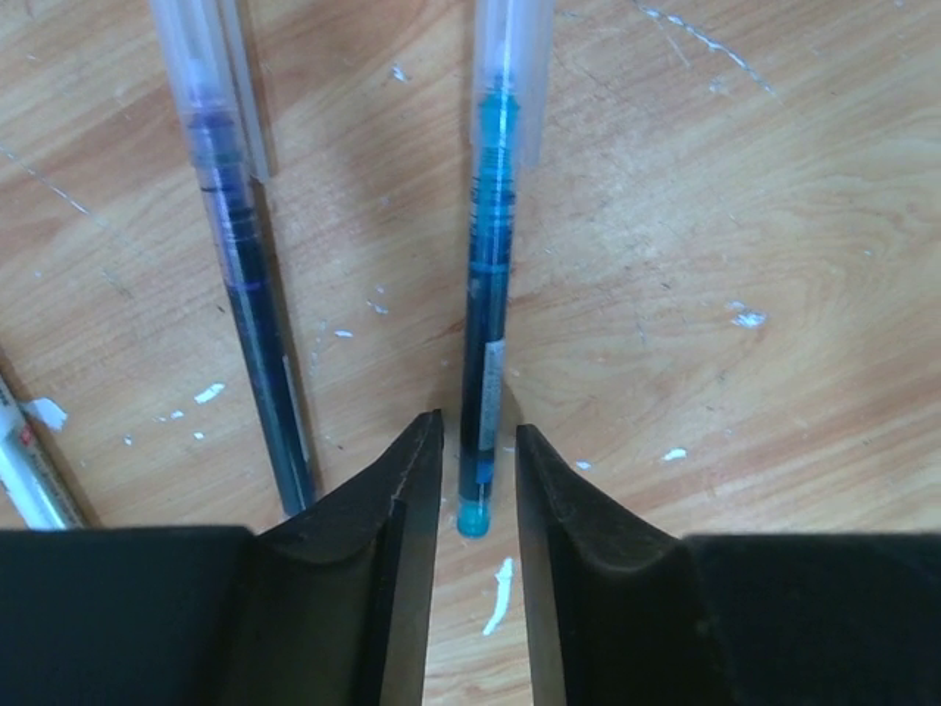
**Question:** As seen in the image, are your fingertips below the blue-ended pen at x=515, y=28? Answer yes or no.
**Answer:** yes

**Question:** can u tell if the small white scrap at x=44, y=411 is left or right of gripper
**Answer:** left

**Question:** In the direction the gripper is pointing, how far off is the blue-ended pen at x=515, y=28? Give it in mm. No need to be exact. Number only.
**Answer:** 40

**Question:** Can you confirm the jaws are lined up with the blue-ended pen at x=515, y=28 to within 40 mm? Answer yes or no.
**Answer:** no

